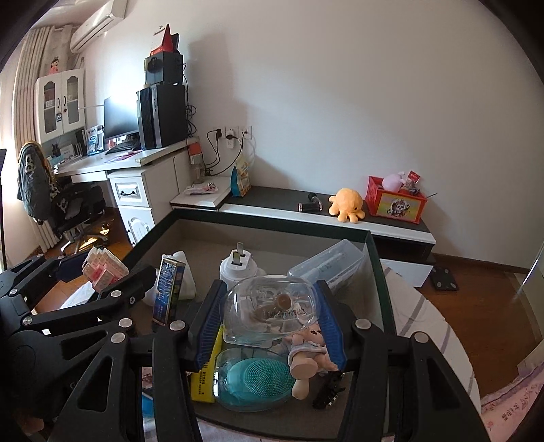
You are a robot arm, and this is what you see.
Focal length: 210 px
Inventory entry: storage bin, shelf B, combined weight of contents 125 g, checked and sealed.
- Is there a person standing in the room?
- No, there is nobody standing in the room.
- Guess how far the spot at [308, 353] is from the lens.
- 4.7 inches
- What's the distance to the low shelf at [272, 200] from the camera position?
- 44.9 inches
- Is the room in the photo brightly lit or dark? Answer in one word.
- Bright
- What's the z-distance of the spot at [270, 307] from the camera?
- 4.2 inches
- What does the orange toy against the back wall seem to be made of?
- It seems to be made of soft plush fabric.
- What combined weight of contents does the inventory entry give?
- The entry gives a combined weight of 125 g.
